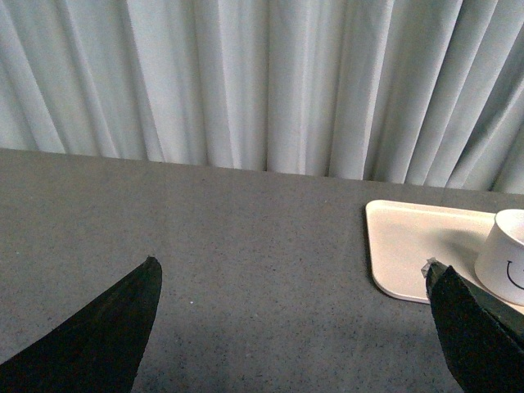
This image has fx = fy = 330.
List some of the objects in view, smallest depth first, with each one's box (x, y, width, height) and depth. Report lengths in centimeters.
white mug: [475, 210, 49, 95], 38.3 cm
beige tray: [366, 200, 129, 103], 51.3 cm
gray curtain: [0, 0, 524, 193], 56.5 cm

